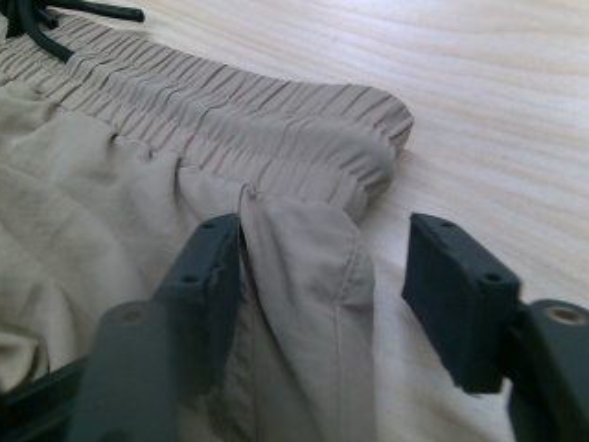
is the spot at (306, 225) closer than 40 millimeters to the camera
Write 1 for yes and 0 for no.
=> 0
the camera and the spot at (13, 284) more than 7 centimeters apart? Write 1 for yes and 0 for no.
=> 1
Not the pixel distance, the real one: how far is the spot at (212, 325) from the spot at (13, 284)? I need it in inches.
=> 2.4 inches
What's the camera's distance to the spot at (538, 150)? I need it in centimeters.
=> 13.7 centimeters
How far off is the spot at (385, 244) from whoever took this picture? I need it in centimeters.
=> 12.8 centimeters
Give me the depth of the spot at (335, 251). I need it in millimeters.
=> 87 millimeters
